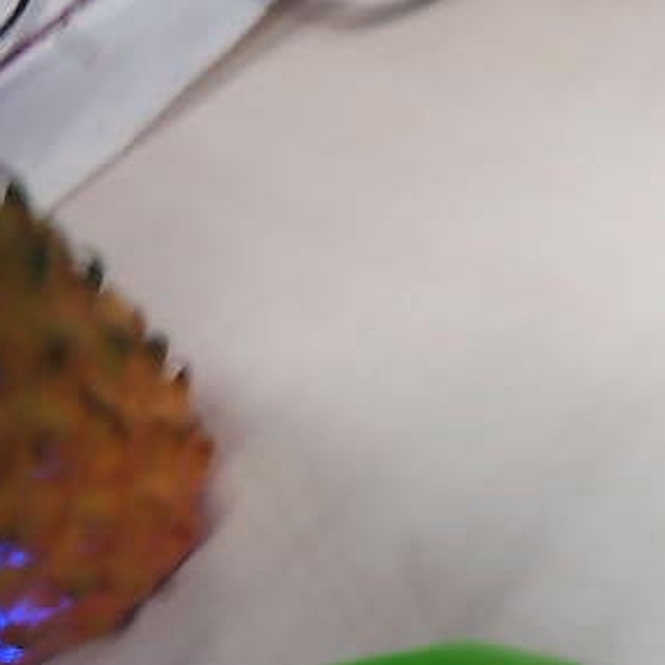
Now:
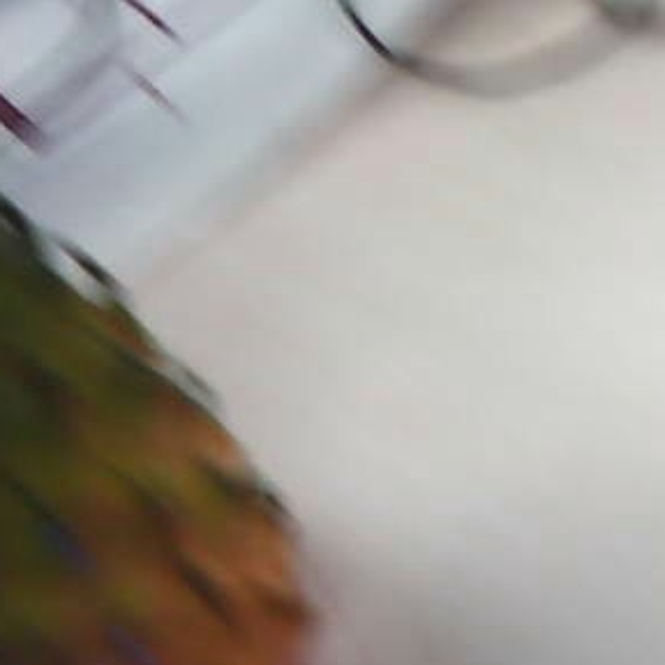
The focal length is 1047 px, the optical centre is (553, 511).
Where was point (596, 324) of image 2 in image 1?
[442, 211]
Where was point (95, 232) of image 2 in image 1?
[21, 154]
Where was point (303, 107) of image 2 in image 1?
[197, 37]
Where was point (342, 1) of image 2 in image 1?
out of view
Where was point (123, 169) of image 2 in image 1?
[45, 102]
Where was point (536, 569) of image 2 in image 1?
[389, 408]
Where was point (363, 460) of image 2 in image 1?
[253, 334]
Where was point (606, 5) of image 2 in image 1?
out of view
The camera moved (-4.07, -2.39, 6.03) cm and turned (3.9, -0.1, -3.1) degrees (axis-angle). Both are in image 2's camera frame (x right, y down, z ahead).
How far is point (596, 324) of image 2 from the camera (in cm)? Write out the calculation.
In image 1: (442, 211)
Lens distortion: small
Corrected for the turn = (442, 211) rotated by (-3.9, 0.1, 3.1) degrees = (460, 281)
Parallax in x = 460 - 596 = -136 px
Pixels from centre = 460 - 553 = -93 px
Depth = (focal length * move right - pixels from centre * move ahead) / parallax = (1047 * (-4.07) - (-93) * 6.03) / (-136) = (-4261.29 - (-560.79)) / (-136) = -3700.5 / (-136) = 27.2 cm
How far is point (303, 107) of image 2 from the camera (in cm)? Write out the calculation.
In image 1: (197, 37)
Lens distortion: small
Corrected for the turn = (197, 37) rotated by (-3.9, 0.1, 3.1) degrees = (233, 103)
Parallax in x = 233 - 303 = -70 px
Pixels from centre = 233 - 553 = -320 px
Depth = (focal length * move right - pixels from centre * move ahead) / parallax = (1047 * (-4.07) - (-320) * 6.03) / (-70) = (-4261.29 - (-1929.6)) / (-70) = -2331.69 / (-70) = 33.3 cm
